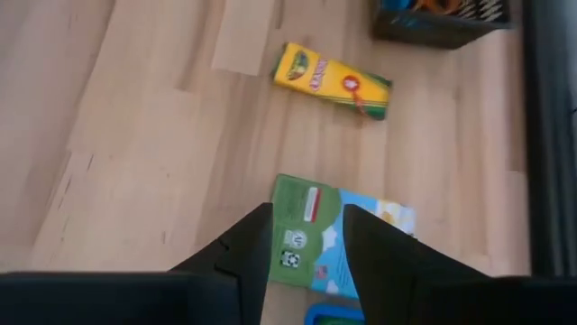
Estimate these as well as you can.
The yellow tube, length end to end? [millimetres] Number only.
97
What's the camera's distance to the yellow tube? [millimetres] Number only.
244
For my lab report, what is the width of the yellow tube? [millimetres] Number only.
35
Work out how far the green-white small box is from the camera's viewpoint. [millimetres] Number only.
201
